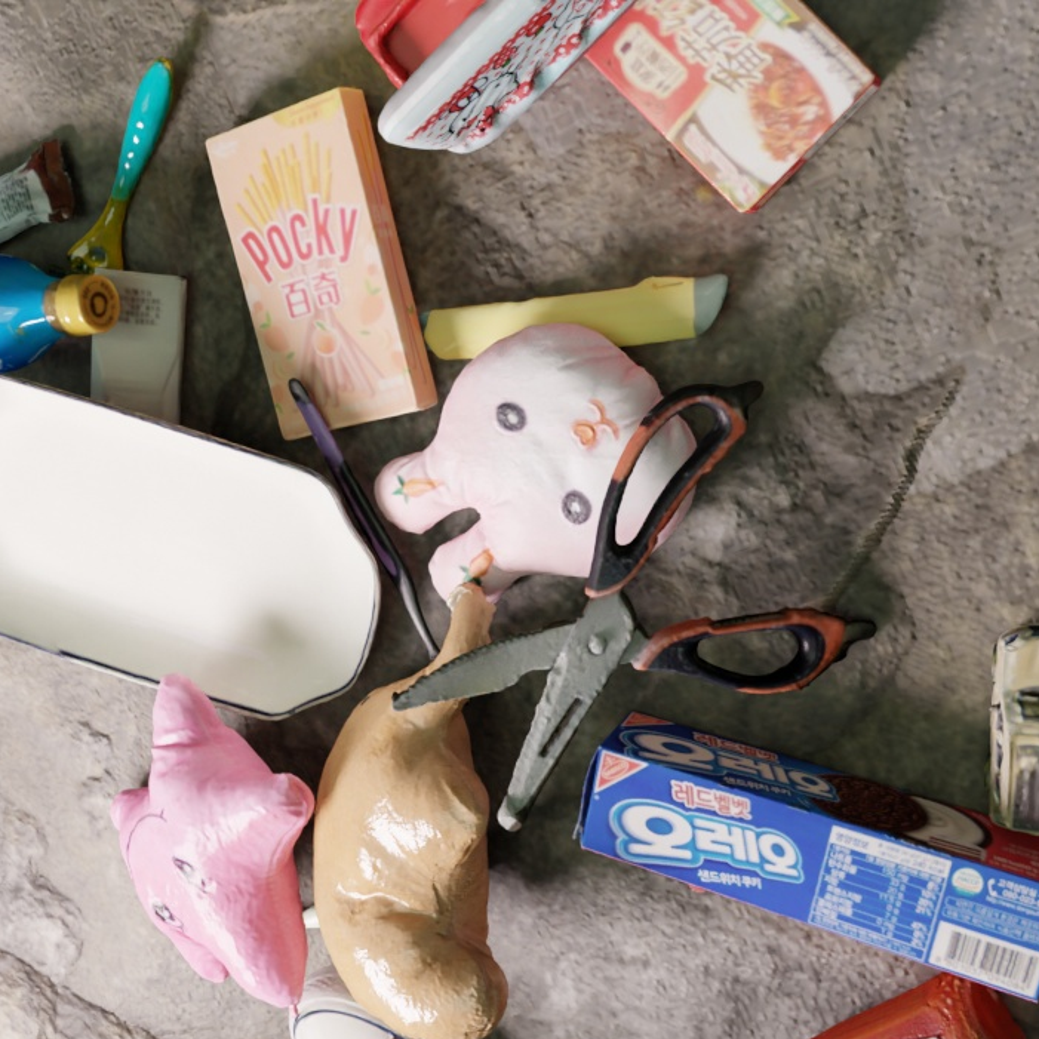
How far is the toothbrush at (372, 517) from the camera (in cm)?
68.8
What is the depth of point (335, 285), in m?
0.662
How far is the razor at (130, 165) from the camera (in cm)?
71.5
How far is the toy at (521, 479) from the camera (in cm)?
64.3
